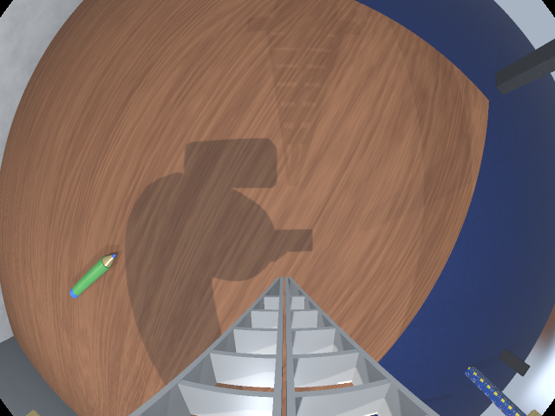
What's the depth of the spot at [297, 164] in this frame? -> ~18.3 centimeters
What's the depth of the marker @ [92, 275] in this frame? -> ~17.9 centimeters
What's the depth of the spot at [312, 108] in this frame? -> ~18.1 centimeters
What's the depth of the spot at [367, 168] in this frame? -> ~18.1 centimeters
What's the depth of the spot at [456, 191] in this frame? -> ~17.8 centimeters
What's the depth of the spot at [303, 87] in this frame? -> ~18.0 centimeters
